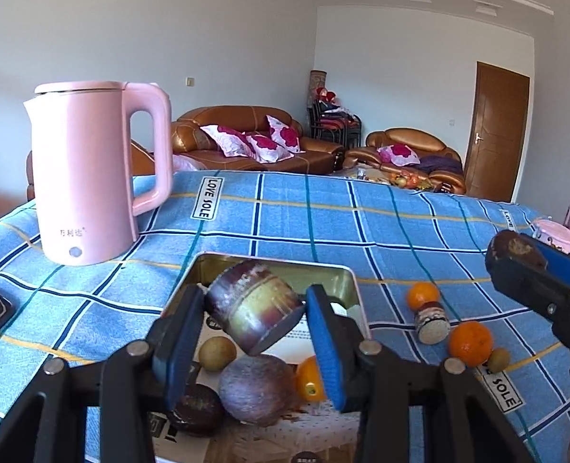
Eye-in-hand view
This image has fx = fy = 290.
What's the distance to point [182, 67] from the camera position?
[a] 2.313 m
[b] 1.387 m
[c] 0.832 m
[d] 0.499 m
a
What's the distance to point [300, 121] from the camera position?
[a] 4.209 m
[b] 8.199 m
[c] 2.161 m
[d] 1.109 m
a
What's the distance to point [209, 145] from the camera position?
[a] 9.501 m
[b] 5.934 m
[c] 3.706 m
[d] 2.314 m
d
What's the distance to point [439, 361] from the camera position?
[a] 0.221 m
[b] 0.416 m
a
